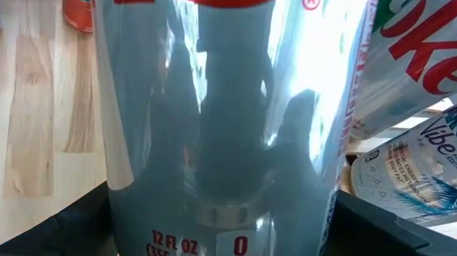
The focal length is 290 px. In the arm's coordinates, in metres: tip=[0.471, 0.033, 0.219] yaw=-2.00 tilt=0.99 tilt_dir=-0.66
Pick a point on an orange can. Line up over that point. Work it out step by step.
Orange can: at (77, 13)
Going straight down, the gripper lands at: (223, 193)
Offset right in the image: about -0.115 m
Offset up in the image: about 0.298 m
Image right, in the arm's axes = (cos(yaw), sin(yaw)) = (cos(-2.00), sin(-2.00)) = (-0.416, -0.909)
Image up, in the arm's axes = (-sin(yaw), cos(yaw)) = (0.909, -0.416)
Move = offset right * image right + offset up * image up = -0.115 * (-0.416, -0.909) + 0.298 * (0.909, -0.416) = (0.319, -0.019) m
New position = tip + move = (0.471, 0.033) + (0.319, -0.019) = (0.790, 0.014) m
Distance to move = sqrt(0.319^2 + (-0.019)^2) = 0.320 m
Already lined up (within 0.02 m)? 0.320 >= 0.02, so no
